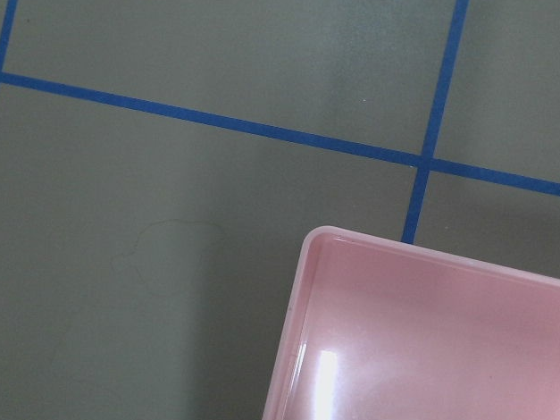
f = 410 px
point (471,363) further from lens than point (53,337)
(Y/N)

N.

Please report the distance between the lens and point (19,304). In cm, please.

Somewhere near 38.4 cm.

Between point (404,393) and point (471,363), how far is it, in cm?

Around 5.9 cm, point to point.

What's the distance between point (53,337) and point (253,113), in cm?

I'd say 27.4 cm.

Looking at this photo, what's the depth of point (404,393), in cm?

That's 33.5 cm.

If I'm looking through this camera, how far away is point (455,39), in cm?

I'd say 33.9 cm.

